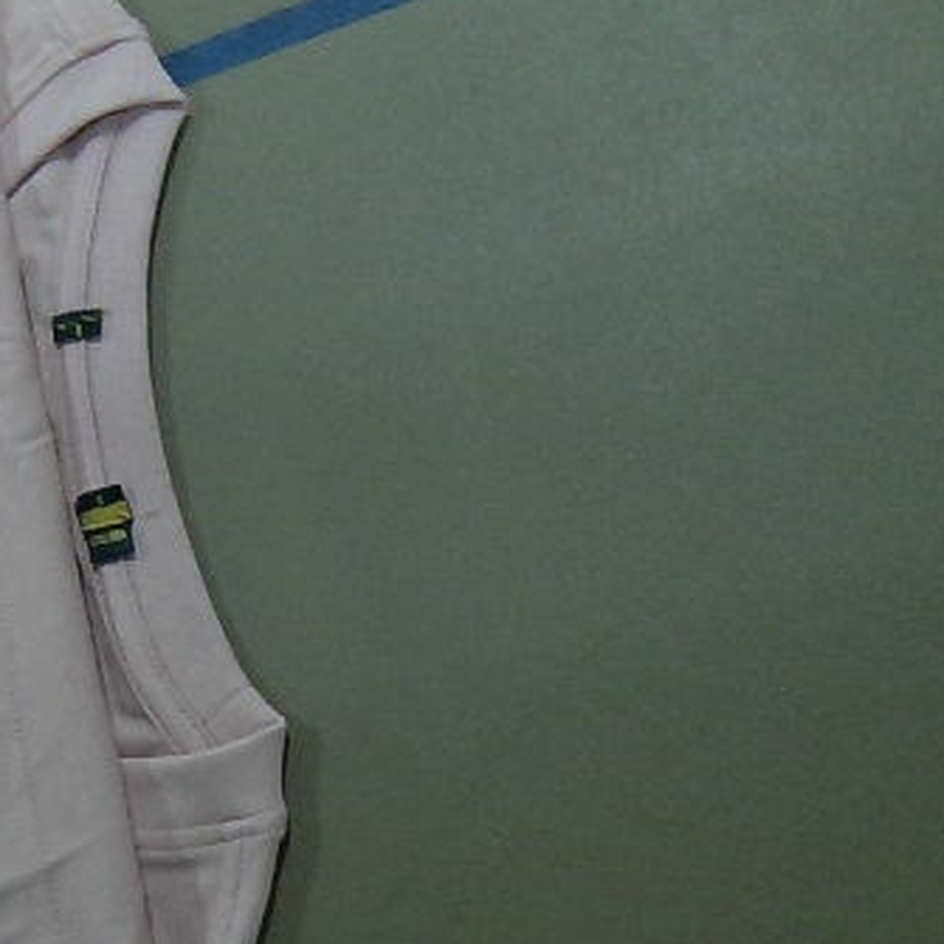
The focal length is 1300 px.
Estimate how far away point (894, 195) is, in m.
0.270
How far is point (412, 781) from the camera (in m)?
0.279
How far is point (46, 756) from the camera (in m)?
0.298
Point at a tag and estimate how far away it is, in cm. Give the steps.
Location: (108, 522)
Edges: (98, 488), (115, 559)
Apparent size = sqrt((115 - 98)**2 + (559 - 488)**2) = 73 px
True size ~ 1.7 cm
Depth = focal length * true size / apparent size = 1300 * 1.7 / 73 = 30.3 cm
